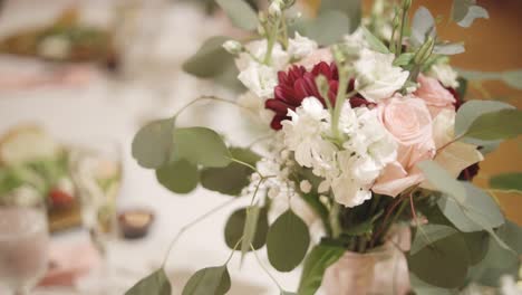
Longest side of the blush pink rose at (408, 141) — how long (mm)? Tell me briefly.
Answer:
around 75 millimetres
